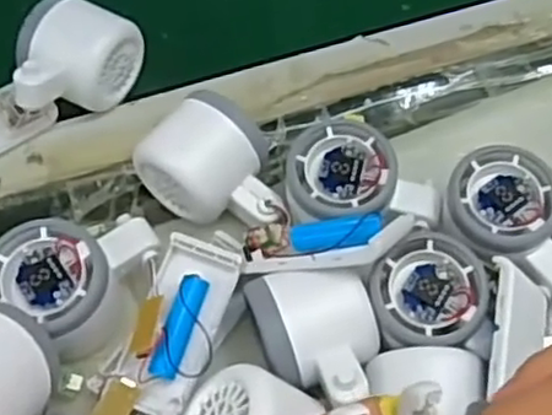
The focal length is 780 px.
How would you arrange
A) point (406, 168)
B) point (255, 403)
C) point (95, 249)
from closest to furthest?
point (255, 403)
point (95, 249)
point (406, 168)

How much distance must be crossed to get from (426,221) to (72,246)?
0.181 metres

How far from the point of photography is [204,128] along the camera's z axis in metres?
0.419

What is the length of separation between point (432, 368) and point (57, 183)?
0.799 ft

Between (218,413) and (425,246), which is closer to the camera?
(218,413)

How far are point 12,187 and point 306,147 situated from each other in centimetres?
18.2

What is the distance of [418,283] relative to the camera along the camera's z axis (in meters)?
0.383

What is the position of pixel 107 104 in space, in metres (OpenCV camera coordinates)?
(-0.101, -0.062, 0.477)

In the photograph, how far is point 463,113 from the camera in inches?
18.84

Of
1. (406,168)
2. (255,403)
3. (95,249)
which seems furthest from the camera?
(406,168)

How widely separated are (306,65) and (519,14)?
14.8 cm

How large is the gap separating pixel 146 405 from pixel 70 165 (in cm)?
16.4

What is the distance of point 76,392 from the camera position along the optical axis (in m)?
0.396

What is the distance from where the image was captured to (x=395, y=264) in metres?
0.386

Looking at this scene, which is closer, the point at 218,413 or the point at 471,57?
the point at 218,413

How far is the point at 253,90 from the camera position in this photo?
1.625 feet

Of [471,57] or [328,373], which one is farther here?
[471,57]

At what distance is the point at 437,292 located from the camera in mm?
381

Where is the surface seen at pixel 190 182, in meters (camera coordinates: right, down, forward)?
(-0.044, -0.013, 0.415)

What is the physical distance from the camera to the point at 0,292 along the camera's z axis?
1.243ft

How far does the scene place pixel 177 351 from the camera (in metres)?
0.382

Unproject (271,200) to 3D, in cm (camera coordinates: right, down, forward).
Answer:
(-0.2, -0.4, 42.8)

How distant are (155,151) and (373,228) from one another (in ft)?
0.423
